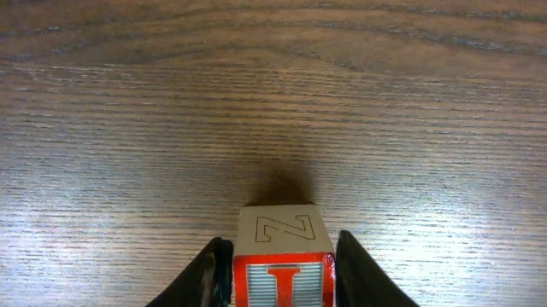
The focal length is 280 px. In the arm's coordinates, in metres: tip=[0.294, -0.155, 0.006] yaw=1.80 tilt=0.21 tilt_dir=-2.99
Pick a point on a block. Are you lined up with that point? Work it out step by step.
Block: pixel (284, 252)
Going straight down, the gripper lands at: (271, 252)
Offset right in the picture ≈ 0.003 m
Offset up in the picture ≈ 0.010 m
Picture right, in the arm's axes = (cos(yaw), sin(yaw)) = (cos(1.80), sin(1.80)) = (-0.227, 0.974)
Picture up, in the arm's axes = (-sin(yaw), cos(yaw)) = (-0.974, -0.227)
Move = offset right × picture right + offset up × picture up = 0.003 × (-0.227, 0.974) + 0.010 × (-0.974, -0.227) = (-0.010, 0.001) m
New position = tip + move = (0.294, -0.155) + (-0.010, 0.001) = (0.284, -0.154) m
Distance to move = √((-0.010)² + 0.001²) = 0.010 m
Lined up (within 0.02 m)? 0.010 < 0.02, so yes
